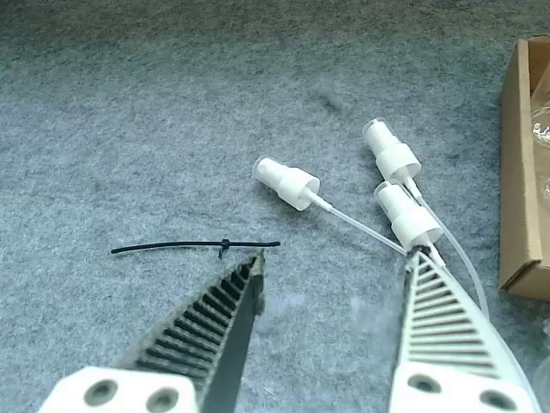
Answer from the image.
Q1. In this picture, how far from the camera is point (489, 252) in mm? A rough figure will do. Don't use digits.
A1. Two hundred thirteen millimetres

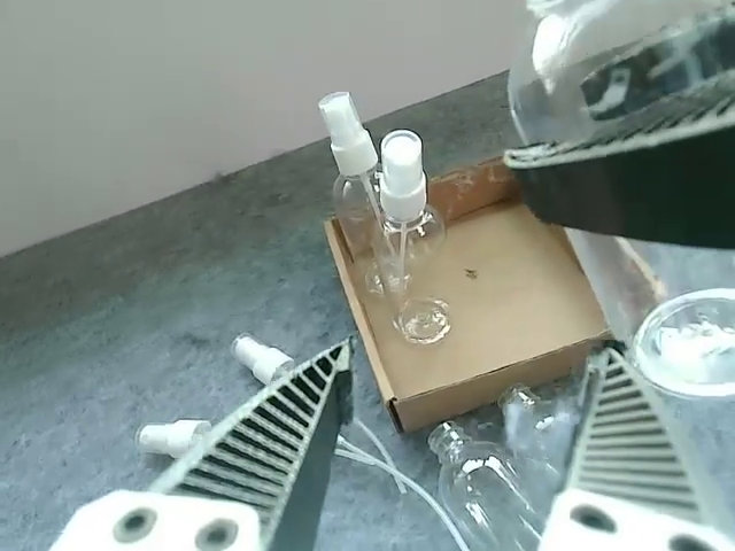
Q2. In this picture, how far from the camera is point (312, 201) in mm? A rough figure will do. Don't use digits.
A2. Four hundred forty millimetres

